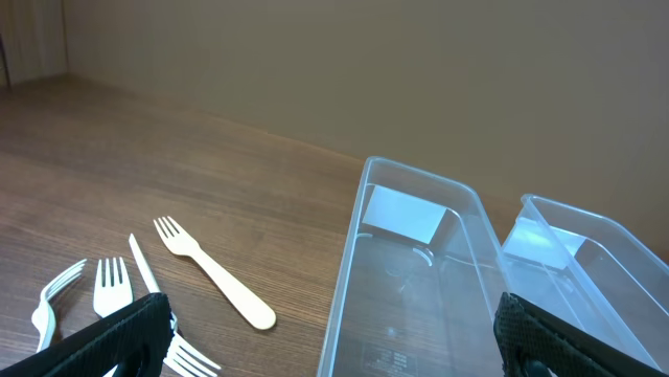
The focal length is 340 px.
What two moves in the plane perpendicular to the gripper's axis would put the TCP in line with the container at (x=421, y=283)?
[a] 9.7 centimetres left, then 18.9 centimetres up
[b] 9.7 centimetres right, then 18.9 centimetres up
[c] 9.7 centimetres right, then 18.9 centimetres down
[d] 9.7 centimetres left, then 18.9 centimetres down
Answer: c
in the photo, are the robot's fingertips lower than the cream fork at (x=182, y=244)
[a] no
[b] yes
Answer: b
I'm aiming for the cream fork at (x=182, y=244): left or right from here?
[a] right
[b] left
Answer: b
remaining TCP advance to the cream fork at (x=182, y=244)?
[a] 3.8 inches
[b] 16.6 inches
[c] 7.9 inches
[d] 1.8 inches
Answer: c
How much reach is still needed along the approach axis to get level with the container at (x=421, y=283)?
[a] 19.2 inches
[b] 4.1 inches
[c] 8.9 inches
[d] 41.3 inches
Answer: c
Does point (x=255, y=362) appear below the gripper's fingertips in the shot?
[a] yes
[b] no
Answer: a
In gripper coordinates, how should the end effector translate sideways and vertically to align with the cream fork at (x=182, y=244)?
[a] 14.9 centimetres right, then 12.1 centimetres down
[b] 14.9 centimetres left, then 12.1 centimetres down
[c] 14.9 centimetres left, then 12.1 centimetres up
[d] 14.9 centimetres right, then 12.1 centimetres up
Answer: b
